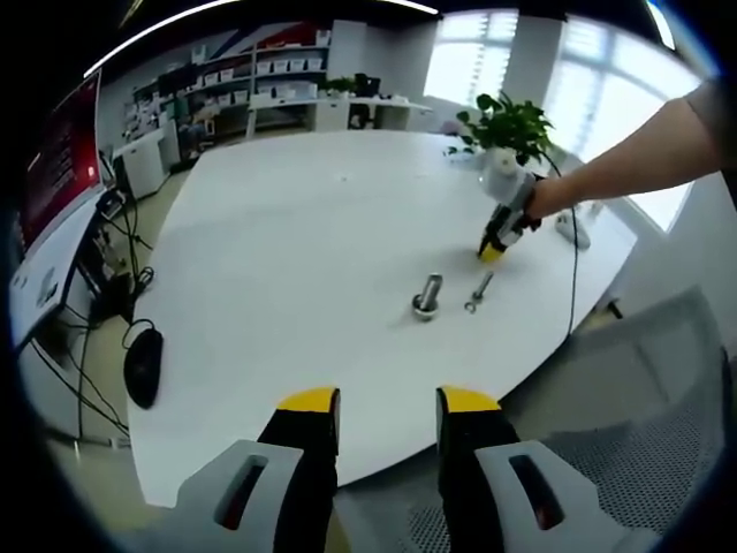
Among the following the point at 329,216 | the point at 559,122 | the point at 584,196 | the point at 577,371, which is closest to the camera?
the point at 584,196

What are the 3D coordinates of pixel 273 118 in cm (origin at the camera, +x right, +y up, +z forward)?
(-230.6, 339.8, 389.9)

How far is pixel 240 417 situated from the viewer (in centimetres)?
19.9

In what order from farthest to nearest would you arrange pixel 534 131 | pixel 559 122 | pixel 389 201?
pixel 559 122 > pixel 534 131 > pixel 389 201

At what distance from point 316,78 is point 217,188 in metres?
5.19

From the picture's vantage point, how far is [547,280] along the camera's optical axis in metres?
0.42

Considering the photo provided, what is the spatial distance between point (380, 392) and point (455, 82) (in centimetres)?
427.9

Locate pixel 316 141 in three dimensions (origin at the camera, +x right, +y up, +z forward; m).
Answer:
(-0.270, 0.556, 0.835)

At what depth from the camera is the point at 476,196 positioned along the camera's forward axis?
64.1 cm

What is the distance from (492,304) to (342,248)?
0.851ft

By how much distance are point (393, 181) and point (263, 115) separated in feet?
16.84

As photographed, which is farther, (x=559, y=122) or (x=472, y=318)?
(x=559, y=122)

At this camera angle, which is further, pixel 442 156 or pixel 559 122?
pixel 559 122

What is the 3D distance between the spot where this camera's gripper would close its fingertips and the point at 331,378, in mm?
151

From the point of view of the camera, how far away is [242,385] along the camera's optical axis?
8.84 inches

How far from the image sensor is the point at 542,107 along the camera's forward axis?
1691 millimetres

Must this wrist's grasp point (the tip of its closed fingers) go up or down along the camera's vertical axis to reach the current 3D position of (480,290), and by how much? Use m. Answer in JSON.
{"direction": "up", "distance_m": 0.035}

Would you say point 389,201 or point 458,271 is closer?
point 458,271

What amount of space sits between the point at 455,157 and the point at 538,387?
3.020 feet

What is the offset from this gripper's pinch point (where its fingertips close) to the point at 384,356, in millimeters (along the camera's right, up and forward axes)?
(3, -39, 155)

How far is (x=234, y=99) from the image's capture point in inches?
129.68

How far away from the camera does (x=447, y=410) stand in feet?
0.29

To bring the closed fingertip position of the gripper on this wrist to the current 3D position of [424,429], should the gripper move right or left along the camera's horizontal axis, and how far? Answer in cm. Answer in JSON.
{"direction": "right", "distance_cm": 4.5}

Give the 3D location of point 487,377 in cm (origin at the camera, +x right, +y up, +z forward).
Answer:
(13.1, -12.1, 27.3)

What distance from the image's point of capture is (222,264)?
34.0 centimetres

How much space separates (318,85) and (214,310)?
362.5cm

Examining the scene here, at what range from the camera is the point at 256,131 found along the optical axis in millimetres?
3751
